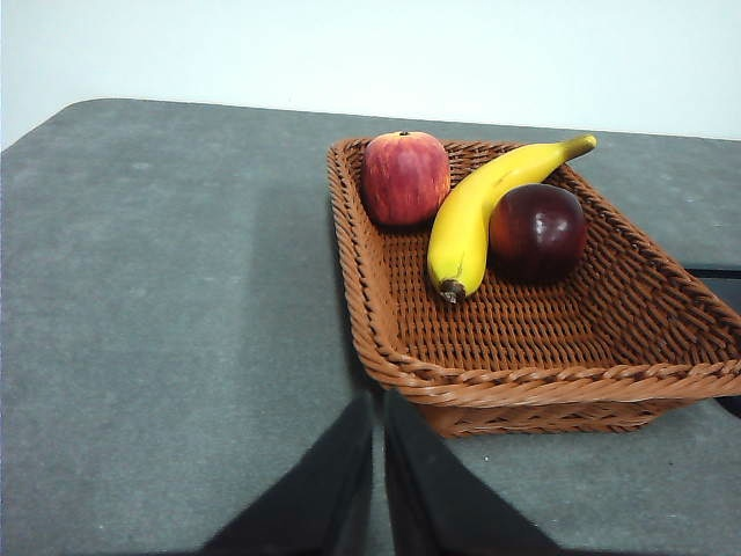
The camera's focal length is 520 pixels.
Since the woven basket located at (623, 342) won't move, the red apple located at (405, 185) must go to the right in the image to meet it.
With respect to the woven basket located at (623, 342), the banana is positioned to the left in the frame.
In this shot, the vertical image direction of the woven basket located at (623, 342) with respect to the red apple is down.
The banana is the target; the vertical direction the woven basket located at (623, 342) needs to travel in the image is up.
